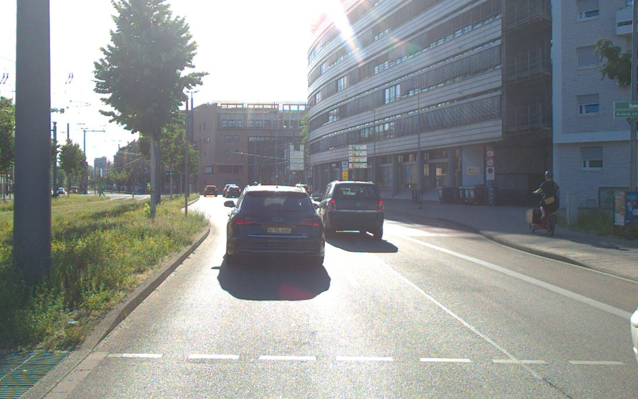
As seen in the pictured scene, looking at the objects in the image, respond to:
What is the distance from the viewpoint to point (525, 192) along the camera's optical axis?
5372cm

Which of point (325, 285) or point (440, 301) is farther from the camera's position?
point (325, 285)

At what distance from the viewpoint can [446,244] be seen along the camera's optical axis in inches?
754

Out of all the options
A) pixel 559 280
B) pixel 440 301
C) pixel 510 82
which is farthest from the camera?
pixel 510 82

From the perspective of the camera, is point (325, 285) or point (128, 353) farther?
point (325, 285)

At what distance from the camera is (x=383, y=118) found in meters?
67.6

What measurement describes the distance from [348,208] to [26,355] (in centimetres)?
1340

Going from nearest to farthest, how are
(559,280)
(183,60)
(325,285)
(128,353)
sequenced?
(128,353) → (325,285) → (559,280) → (183,60)

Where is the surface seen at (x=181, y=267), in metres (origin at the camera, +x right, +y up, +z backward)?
(-2.53, -1.18, -12.42)

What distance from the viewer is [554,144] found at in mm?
43263

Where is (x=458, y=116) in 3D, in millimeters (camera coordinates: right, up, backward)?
(10738, 6076, -52413)

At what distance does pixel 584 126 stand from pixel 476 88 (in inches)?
396

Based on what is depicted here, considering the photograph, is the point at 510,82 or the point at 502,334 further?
the point at 510,82

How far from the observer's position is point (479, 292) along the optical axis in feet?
33.8

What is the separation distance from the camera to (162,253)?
12.3 metres

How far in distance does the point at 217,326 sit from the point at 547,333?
3623 millimetres

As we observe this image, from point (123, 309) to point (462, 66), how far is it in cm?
4711

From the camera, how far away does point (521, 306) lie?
30.3 feet

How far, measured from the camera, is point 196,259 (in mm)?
13807

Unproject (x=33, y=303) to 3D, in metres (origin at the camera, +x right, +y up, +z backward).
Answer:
(-3.17, -1.10, -7.49)

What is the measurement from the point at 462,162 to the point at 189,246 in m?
41.8

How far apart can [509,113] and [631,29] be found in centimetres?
985

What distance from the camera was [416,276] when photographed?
1204 centimetres
